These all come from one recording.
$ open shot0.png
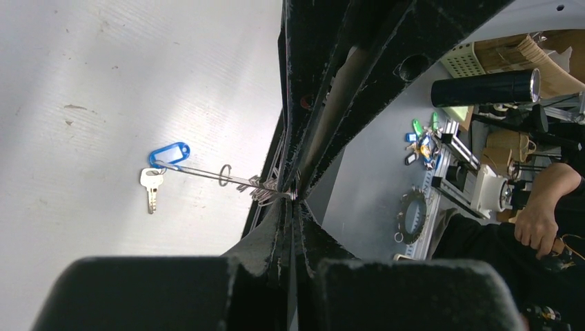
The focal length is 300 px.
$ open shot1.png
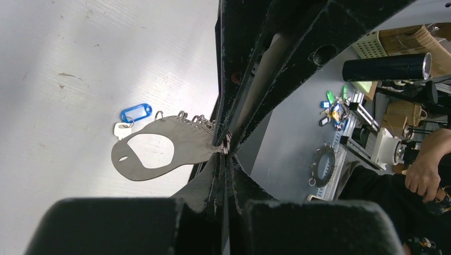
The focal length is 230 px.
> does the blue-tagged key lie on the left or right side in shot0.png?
Left
